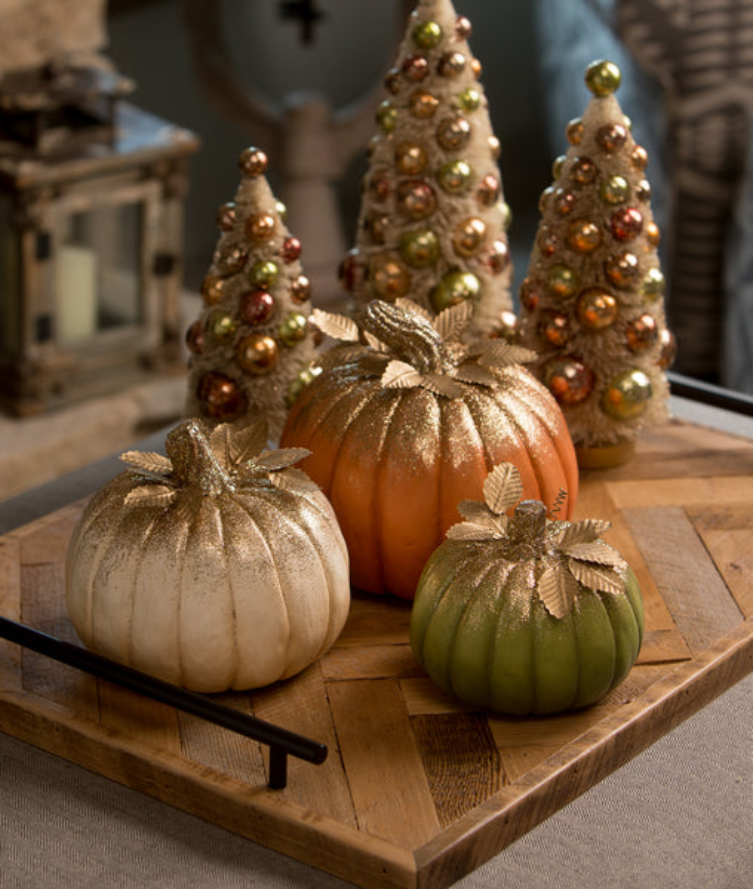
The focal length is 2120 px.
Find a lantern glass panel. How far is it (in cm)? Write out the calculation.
Location: (100, 271)
Endpoints: (86, 338), (113, 205)
Size in pixels = √((113 − 86)² + (338 − 205)²) = 136 px
Real size ≈ 12.7 cm
Depth = focal length × real size / size in pixels = 2120 × 12.7 / 136 = 198.0 cm
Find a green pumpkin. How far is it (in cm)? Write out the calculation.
Location: (526, 606)
Endpoints: (440, 544), (621, 680)
Size in pixels = √((621 − 440)² + (680 − 544)²) = 226 px
Real size ≈ 11.2 cm
Depth = focal length × real size / size in pixels = 2120 × 11.2 / 226 = 105.1 cm
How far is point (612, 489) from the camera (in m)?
1.305
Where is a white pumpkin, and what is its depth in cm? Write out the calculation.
Location: (211, 562)
Endpoints: (65, 565), (347, 562)
Size in pixels = √((347 − 65)² + (565 − 562)²) = 282 px
Real size ≈ 14.1 cm
Depth = focal length × real size / size in pixels = 2120 × 14.1 / 282 = 106.0 cm
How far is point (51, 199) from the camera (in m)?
1.883
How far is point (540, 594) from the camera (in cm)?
103.4
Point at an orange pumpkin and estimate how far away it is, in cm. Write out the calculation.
Location: (420, 434)
Endpoints: (325, 491), (523, 369)
Size in pixels = √((523 − 325)² + (491 − 369)²) = 233 px
Real size ≈ 12.8 cm
Depth = focal length × real size / size in pixels = 2120 × 12.8 / 233 = 116.5 cm
